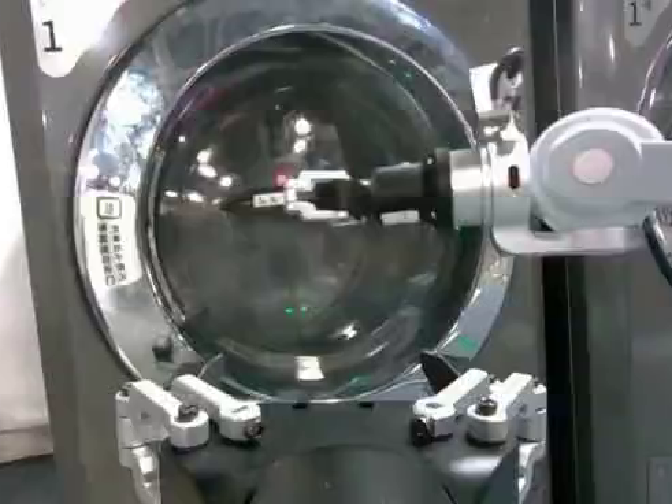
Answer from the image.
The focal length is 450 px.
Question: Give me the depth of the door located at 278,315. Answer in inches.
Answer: 23.4 inches

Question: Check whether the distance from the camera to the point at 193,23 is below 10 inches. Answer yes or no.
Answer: No

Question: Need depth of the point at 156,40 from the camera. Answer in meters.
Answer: 0.476 meters

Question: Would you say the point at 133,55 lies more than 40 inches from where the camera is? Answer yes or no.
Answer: No

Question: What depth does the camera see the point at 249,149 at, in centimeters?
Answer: 56.7 centimeters

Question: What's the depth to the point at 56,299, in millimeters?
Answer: 491 millimeters

